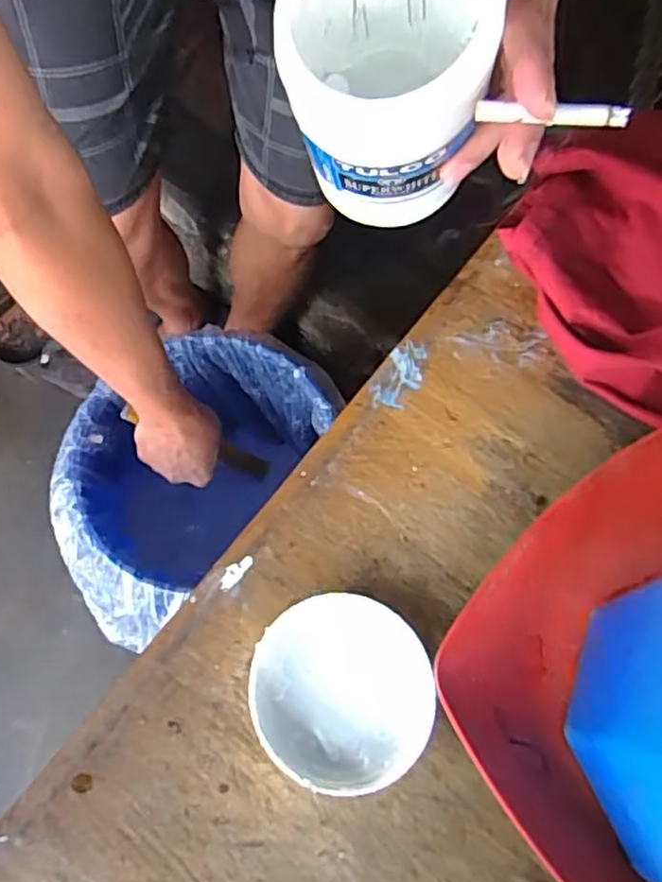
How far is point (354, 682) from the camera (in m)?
0.34
